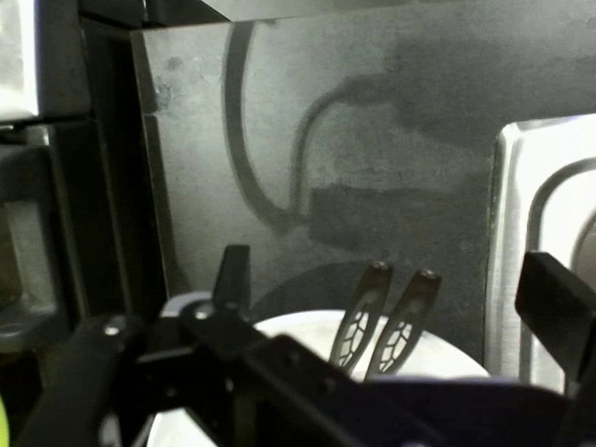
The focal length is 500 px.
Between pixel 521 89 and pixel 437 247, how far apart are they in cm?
8.9

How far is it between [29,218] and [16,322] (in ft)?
0.132

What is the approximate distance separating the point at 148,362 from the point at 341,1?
1.113 meters

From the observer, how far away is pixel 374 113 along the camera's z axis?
0.837ft

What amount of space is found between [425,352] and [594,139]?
13.6cm

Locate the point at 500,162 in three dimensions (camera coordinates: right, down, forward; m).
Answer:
(0.102, -0.031, 0.253)

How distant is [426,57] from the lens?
0.809 feet

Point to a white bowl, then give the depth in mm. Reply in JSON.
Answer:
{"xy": [435, 355], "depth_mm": 208}

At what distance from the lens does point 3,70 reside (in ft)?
0.626

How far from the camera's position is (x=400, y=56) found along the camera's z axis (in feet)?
0.812

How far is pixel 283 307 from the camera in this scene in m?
0.285

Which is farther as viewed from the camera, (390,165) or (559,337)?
(390,165)

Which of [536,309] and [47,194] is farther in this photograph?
[47,194]

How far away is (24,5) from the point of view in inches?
7.57

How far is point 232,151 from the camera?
26.5 centimetres

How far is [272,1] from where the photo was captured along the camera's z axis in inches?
43.43

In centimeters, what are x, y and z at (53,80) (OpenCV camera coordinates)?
(-9.7, -5.7, 19.8)

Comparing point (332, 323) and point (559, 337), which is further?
point (332, 323)
